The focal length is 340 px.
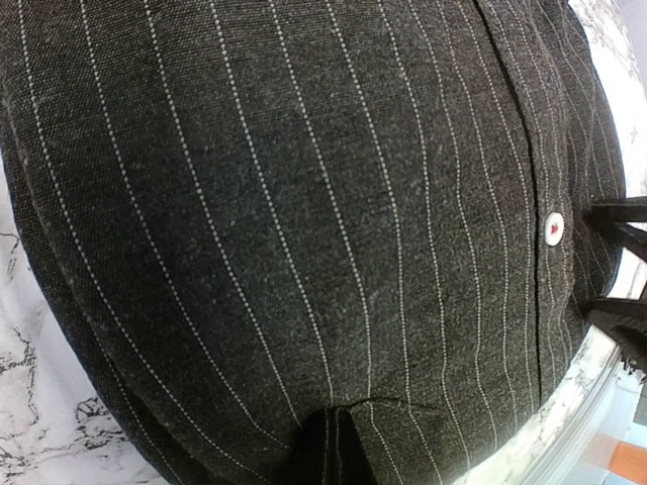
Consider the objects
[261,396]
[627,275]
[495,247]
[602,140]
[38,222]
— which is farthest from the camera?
[627,275]

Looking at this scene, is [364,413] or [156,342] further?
[364,413]

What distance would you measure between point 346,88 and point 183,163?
0.040 m

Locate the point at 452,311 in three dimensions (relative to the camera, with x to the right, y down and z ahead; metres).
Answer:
(0.037, 0.019, 0.097)

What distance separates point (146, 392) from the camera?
0.064 m

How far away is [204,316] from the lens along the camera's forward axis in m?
0.068

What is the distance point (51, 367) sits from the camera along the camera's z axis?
6.3 centimetres

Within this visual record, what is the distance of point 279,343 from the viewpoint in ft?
0.247

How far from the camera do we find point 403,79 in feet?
0.255

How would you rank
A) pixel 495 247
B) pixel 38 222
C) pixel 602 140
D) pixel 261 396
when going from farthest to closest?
pixel 602 140 → pixel 495 247 → pixel 261 396 → pixel 38 222

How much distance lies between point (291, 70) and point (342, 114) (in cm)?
1.5

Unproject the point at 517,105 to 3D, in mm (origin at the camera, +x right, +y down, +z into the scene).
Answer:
(60, -46, 91)

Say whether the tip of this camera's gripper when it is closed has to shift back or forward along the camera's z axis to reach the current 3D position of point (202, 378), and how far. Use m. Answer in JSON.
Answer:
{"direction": "back", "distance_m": 0.024}

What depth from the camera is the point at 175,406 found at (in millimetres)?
67

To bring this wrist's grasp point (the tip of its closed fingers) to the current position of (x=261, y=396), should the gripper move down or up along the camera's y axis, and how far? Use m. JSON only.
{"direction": "up", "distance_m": 0.018}

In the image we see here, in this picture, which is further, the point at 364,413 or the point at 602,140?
the point at 602,140

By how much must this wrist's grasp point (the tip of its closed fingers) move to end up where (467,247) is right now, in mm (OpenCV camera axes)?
(39, -54, 1)

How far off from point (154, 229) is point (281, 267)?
0.092 feet

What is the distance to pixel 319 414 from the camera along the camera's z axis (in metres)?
0.086

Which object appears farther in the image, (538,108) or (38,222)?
(538,108)

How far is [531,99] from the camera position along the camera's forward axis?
9.2cm

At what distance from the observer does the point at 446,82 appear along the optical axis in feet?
0.271

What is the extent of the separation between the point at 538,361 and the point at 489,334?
0.129 feet

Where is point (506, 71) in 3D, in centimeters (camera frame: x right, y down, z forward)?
(5.6, -5.7, 8.8)

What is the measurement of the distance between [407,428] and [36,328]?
0.112 metres

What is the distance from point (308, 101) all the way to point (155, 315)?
56 mm

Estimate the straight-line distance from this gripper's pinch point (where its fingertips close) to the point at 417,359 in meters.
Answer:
0.032
